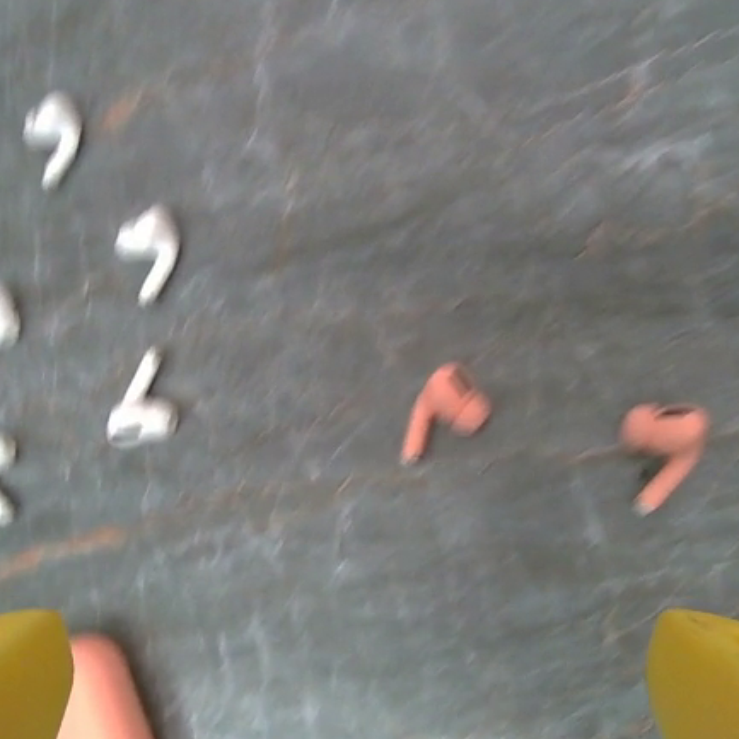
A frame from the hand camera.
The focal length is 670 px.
If the white earbud at pixel (x=53, y=125) had been mistakenly moved to exactly where the coral earbud at pixel (x=673, y=432) is, which way would it need to go back in the image, right or left?
Left.
Would you disagree or agree that, from the camera's view, the coral earbud at pixel (x=673, y=432) is not on the gripper's left?
Agree.
To approach the white earbud at pixel (x=53, y=125) from its side facing toward the gripper, should you come in from the left or right, in the camera's view?
Right.
